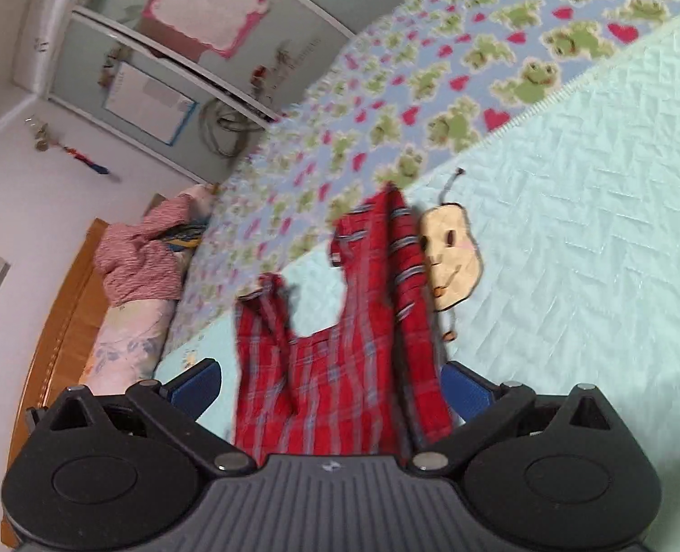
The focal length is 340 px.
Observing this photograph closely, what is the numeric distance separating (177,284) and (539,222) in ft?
3.543

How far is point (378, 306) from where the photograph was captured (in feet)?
0.839

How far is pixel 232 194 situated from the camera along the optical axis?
109.4 centimetres

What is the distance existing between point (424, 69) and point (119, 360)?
106.4 centimetres

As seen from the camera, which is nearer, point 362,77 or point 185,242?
point 362,77

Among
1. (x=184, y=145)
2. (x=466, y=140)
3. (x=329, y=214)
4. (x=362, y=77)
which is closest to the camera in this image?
(x=466, y=140)

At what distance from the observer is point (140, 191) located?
1775 millimetres

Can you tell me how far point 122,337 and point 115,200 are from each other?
3.795ft

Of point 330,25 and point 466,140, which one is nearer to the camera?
point 466,140

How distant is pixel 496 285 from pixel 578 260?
0.064 metres

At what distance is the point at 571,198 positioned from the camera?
0.648 feet

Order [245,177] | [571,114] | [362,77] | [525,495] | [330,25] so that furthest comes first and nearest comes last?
1. [330,25]
2. [245,177]
3. [362,77]
4. [571,114]
5. [525,495]

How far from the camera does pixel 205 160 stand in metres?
2.061

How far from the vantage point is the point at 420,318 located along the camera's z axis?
0.244 m

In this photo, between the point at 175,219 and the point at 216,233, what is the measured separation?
0.234 metres

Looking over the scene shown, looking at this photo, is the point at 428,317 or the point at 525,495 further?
the point at 428,317

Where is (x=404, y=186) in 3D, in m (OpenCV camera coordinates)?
(0.073, -0.101, 0.366)

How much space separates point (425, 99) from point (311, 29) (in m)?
1.439

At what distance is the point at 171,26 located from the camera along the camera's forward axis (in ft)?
4.200

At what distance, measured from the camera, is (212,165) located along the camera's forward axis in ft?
6.895

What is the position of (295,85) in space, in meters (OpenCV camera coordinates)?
(-0.243, -1.066, 1.661)

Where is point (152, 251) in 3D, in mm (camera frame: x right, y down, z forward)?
(-648, -88, 1040)

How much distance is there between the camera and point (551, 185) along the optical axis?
21.6 centimetres
